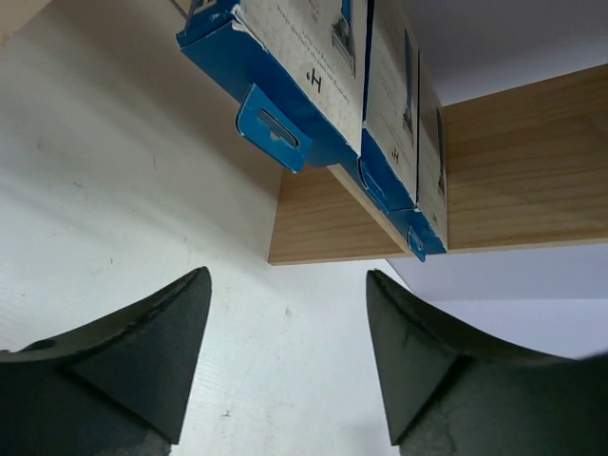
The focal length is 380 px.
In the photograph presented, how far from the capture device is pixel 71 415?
0.200 ft

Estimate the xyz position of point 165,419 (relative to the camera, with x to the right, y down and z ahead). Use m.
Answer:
(-0.037, 0.051, 0.101)

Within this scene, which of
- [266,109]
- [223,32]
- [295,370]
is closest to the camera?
[223,32]

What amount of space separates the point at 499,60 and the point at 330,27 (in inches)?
12.38

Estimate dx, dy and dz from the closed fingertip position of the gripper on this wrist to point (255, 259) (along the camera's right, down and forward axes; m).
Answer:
(-0.060, 0.021, 0.367)

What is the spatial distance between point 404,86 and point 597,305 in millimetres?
944

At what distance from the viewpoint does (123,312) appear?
0.096 m

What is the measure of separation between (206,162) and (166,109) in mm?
76

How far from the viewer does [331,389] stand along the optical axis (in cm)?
65.0

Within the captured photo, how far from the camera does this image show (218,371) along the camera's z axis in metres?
0.438

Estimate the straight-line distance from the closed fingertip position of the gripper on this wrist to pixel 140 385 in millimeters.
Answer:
74

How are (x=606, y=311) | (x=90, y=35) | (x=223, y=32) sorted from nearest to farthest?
(x=223, y=32) → (x=90, y=35) → (x=606, y=311)

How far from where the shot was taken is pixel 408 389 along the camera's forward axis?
0.091m

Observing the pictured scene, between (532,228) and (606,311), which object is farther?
(606,311)

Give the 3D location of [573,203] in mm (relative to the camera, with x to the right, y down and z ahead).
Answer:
(261, -27, 356)

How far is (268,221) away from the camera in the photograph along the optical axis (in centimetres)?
55.1

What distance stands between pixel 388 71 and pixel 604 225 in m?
0.244

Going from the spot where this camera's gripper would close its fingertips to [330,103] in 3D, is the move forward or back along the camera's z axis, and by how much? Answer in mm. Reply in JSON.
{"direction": "forward", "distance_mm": 48}

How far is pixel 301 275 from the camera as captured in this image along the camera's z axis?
61.1 cm

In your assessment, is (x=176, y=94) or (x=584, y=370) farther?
(x=176, y=94)

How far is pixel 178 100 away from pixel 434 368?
0.435 m

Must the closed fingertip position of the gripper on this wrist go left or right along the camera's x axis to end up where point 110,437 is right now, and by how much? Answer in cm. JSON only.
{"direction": "left", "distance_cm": 3.3}

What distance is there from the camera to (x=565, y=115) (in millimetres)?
393

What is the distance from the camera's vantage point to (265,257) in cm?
53.5

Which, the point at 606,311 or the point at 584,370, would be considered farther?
the point at 606,311

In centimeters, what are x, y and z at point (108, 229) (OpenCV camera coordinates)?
(-17.9, -0.3, 34.3)

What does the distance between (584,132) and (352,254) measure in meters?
0.275
